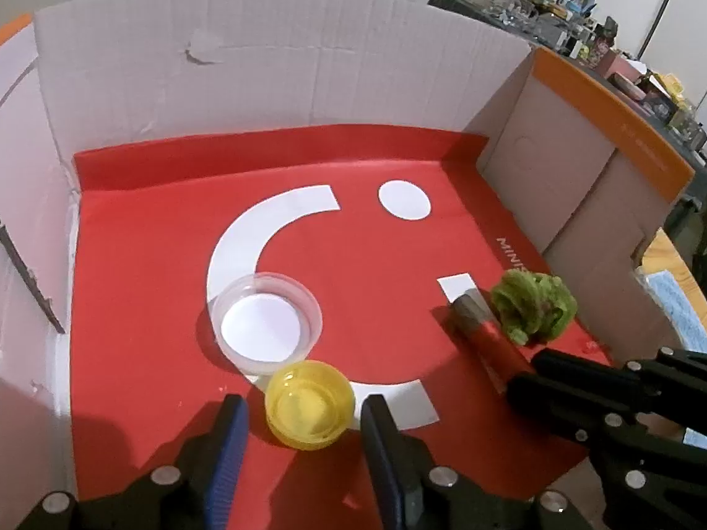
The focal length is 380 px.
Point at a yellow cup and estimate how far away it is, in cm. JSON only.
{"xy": [307, 398], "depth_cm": 12.8}
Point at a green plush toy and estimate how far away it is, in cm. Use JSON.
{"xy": [535, 306], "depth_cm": 14.7}
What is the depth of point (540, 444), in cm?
13.5
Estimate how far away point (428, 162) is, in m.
0.230
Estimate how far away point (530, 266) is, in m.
0.197
